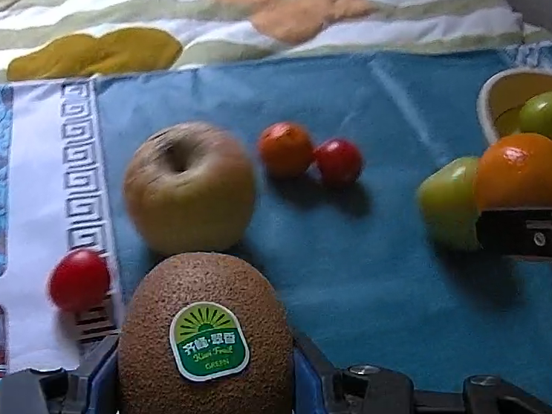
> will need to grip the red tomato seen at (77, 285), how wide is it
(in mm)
34
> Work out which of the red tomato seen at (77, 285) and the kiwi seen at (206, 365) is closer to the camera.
kiwi
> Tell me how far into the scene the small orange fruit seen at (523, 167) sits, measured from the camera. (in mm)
194
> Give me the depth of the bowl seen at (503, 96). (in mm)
395
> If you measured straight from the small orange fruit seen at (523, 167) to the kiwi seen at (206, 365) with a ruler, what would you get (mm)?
154
